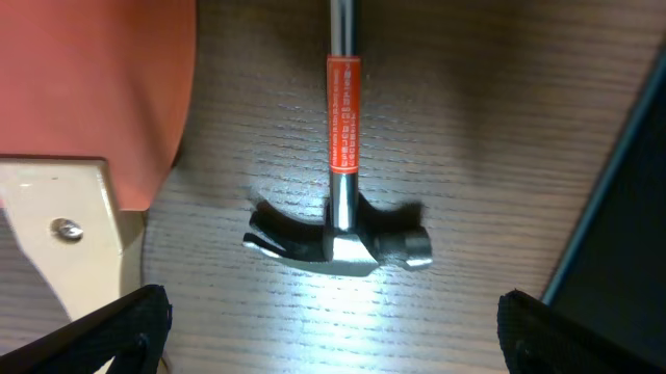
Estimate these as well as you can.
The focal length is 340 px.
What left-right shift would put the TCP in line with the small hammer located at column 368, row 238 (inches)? Right: 0.5 in.
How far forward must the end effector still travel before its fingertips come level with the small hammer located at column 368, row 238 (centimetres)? 3.1 cm.
